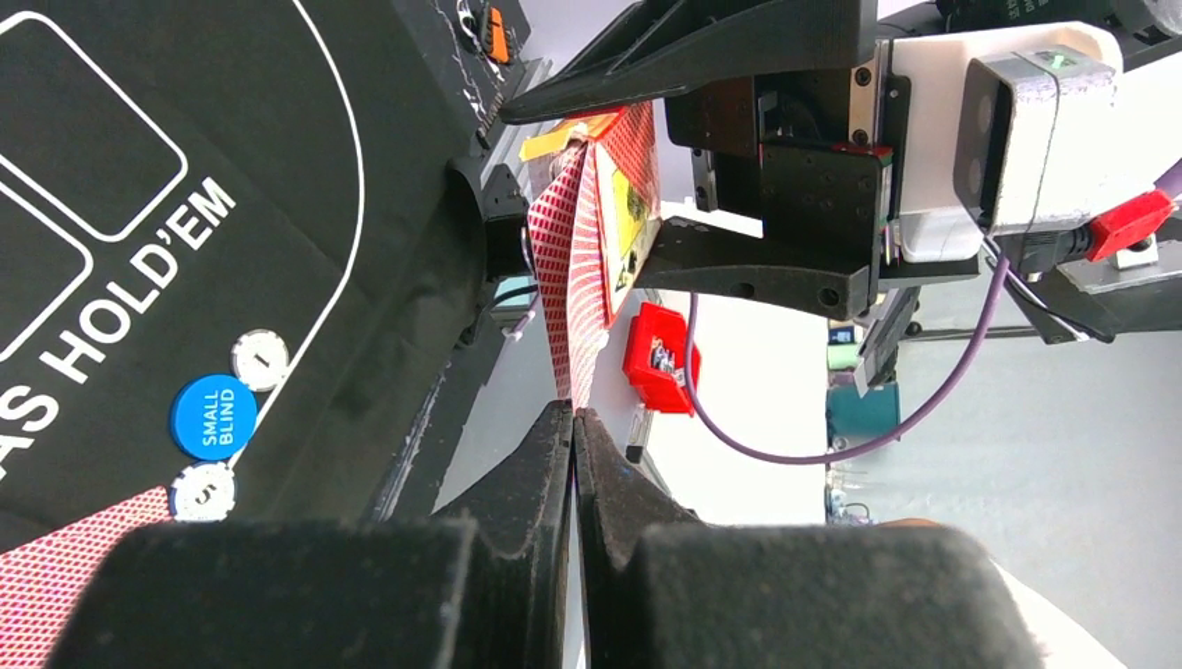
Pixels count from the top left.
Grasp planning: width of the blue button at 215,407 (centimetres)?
4.8 centimetres

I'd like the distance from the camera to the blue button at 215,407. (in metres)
0.352 metres

